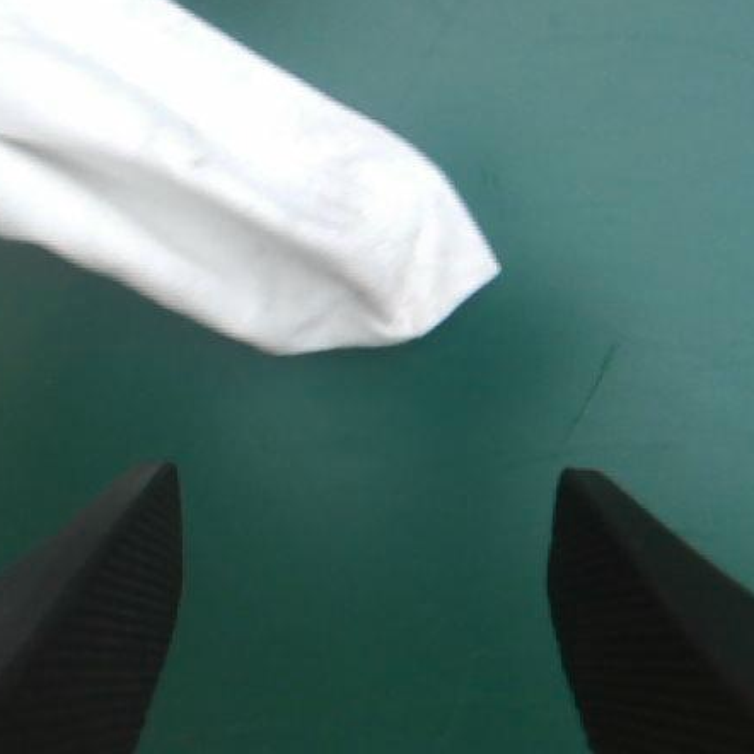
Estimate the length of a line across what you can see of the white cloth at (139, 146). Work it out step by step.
Actual size ≈ 6.4 cm
Endpoints: (96, 268), (187, 13)
Size in the image = √((187 - 96)² + (268 - 13)²) = 271 px
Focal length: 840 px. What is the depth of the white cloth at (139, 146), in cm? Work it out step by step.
Depth = focal length · actual size / size in the image = 840 · 6.4 / 271 = 19.8 cm
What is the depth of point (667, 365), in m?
0.204
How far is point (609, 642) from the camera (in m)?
0.098
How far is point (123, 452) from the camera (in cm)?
21.8
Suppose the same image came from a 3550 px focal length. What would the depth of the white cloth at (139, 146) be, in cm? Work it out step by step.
Depth = focal length · actual size / size in the image = 3550 · 6.4 / 271 = 83.8 cm
